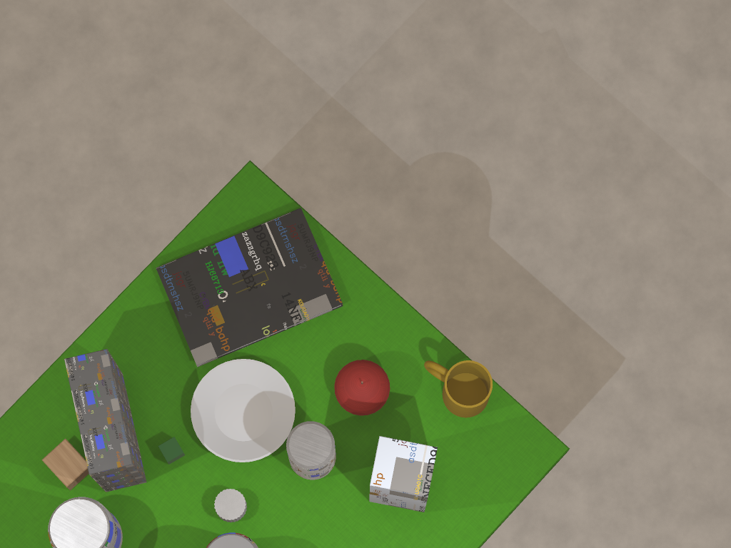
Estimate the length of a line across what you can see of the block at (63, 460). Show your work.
Physical span ≈ 5.8 cm
Edge pixels: (53, 449), (81, 479)
Span in pixels = √((81 - 53)² + (479 - 449)²) = 41 px
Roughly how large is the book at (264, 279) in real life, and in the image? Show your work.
Physical span ≈ 22.3 cm
Edge pixels: (177, 317), (321, 256)
Span in pixels = √((321 - 177)² + (317 - 256)²) = 156 px
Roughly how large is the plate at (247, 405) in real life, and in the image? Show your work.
Physical span ≈ 14.4 cm
Edge pixels: (206, 446), (279, 374)
Span in pixels = √((279 - 206)² + (446 - 374)²) = 103 px
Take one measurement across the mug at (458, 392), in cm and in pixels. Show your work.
Physical span ≈ 7.7 cm
Edge pixels: (458, 362), (458, 416)
Span in pixels = 416 - 362 = 54 px
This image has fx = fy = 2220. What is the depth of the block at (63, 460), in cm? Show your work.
Depth = focal length · physical span / span in pixels = 2220 · 5.8 / 41 = 314.0 cm
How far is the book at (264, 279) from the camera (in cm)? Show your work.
Depth = focal length · physical span / span in pixels = 2220 · 22.3 / 156 = 317.3 cm
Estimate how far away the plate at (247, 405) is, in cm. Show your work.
Depth = focal length · physical span / span in pixels = 2220 · 14.4 / 103 = 310.4 cm
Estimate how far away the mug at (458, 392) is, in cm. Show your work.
Depth = focal length · physical span / span in pixels = 2220 · 7.7 / 54 = 316.6 cm
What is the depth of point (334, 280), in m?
3.18
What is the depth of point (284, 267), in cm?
316.8
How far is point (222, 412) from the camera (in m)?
3.13
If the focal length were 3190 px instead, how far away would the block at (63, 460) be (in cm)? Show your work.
Depth = focal length · physical span / span in pixels = 3190 · 5.8 / 41 = 451.3 cm
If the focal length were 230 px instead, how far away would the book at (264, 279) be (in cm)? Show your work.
Depth = focal length · physical span / span in pixels = 230 · 22.3 / 156 = 32.9 cm
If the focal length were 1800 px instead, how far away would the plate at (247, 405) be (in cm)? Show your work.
Depth = focal length · physical span / span in pixels = 1800 · 14.4 / 103 = 251.7 cm
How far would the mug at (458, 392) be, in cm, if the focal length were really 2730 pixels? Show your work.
Depth = focal length · physical span / span in pixels = 2730 · 7.7 / 54 = 389.3 cm
